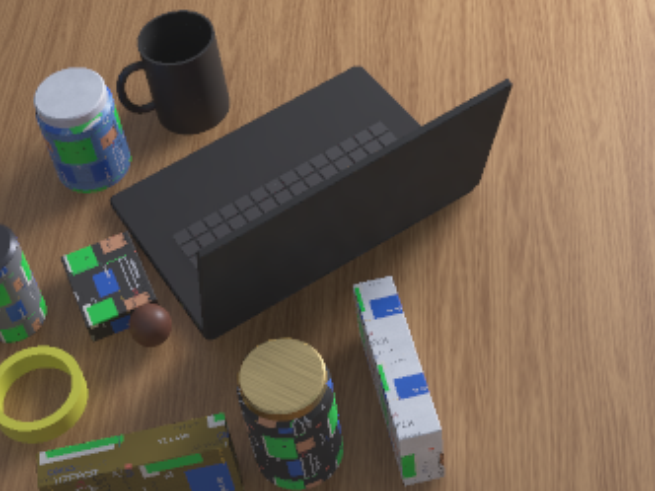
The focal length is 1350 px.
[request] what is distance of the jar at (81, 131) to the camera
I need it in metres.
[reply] 1.39 m, roughly.
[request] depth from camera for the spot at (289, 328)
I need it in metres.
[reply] The spot at (289, 328) sits about 1.34 m away.
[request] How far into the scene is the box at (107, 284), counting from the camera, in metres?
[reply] It's about 1.36 m away.
